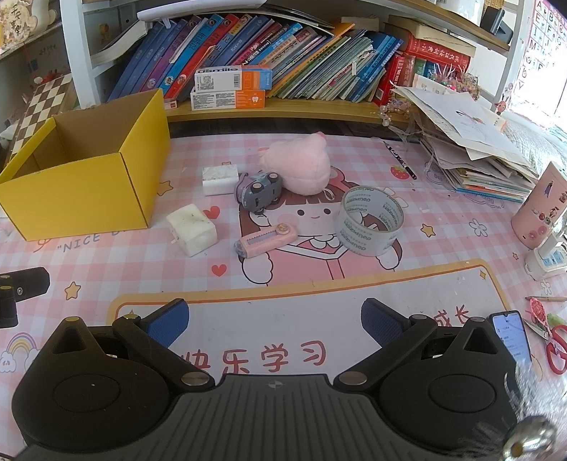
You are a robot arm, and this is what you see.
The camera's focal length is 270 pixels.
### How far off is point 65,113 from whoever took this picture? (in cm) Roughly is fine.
approx. 33 centimetres

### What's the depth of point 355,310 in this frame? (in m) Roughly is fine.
approx. 0.27 metres

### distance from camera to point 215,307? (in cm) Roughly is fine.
approx. 26 centimetres

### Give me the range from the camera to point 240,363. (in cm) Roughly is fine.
approx. 22 centimetres

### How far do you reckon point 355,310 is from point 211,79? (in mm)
approx. 446 millimetres

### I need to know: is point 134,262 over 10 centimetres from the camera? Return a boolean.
true

